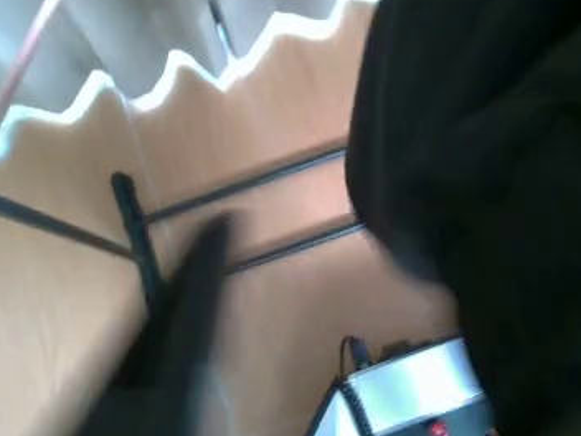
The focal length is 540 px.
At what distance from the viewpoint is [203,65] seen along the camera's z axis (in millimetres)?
1193

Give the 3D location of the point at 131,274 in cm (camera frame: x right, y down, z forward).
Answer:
(-34.2, 12.2, 117.5)

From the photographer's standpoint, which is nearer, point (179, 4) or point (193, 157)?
point (179, 4)

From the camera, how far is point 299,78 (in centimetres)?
124.0

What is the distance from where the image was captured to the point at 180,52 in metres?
1.226

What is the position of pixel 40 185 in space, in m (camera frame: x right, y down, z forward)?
(-0.554, -0.071, 1.227)

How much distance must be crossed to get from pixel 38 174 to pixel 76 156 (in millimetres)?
93

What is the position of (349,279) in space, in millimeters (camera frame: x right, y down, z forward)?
(122, 130, 1138)

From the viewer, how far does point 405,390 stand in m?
0.838

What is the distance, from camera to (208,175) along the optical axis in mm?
1204

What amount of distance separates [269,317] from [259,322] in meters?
0.023

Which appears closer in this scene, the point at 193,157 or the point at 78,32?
the point at 78,32

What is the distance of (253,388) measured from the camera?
3.628 feet

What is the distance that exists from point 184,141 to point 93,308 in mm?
411

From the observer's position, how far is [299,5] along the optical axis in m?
1.187

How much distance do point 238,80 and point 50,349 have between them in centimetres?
71.4

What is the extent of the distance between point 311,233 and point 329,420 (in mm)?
442

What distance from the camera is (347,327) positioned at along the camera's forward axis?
1.118 meters

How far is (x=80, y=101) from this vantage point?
1.251 metres

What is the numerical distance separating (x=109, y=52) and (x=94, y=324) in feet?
1.819

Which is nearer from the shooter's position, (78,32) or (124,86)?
(78,32)
